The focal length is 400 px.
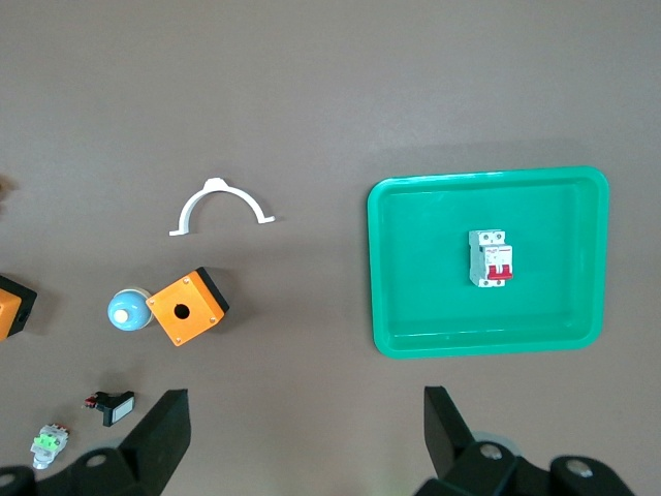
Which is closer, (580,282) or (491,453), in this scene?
(491,453)

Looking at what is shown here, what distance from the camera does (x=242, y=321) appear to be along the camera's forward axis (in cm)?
60.8

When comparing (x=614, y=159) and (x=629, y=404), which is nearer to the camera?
(x=614, y=159)

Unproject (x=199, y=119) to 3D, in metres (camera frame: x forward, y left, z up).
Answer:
(0.558, 0.187, 0.183)

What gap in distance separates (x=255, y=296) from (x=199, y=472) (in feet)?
1.050

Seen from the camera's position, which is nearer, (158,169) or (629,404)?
(158,169)

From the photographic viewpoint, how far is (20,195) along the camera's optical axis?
22.87 inches

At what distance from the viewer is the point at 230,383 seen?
2.053 feet

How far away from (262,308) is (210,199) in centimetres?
17.8

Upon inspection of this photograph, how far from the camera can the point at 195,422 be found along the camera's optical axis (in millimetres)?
638

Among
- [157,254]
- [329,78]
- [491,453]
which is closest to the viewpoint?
[491,453]

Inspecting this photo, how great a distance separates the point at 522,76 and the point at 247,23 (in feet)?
1.248

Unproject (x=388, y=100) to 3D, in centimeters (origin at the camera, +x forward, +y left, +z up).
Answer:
(55.0, -7.7, 20.5)

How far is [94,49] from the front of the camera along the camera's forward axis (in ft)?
1.788

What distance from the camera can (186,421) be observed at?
0.146 metres

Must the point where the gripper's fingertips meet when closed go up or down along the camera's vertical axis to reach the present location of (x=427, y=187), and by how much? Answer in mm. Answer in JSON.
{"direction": "up", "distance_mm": 147}

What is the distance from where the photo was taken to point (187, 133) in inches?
22.13

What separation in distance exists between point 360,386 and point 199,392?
0.254m

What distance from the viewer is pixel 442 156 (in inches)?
22.12

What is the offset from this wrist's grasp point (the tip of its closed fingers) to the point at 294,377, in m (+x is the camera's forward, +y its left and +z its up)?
(0.458, 0.048, -0.140)

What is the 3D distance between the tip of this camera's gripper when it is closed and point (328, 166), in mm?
440

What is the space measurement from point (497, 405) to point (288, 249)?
407 mm

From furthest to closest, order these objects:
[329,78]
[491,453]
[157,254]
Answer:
[157,254]
[329,78]
[491,453]

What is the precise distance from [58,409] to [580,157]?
885mm

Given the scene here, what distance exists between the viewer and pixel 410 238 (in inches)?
22.92

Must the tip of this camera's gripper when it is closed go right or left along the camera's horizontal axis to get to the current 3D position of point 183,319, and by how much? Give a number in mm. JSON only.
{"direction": "left", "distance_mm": 192}

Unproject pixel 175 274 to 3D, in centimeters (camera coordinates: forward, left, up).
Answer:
(59.7, 23.6, -3.7)
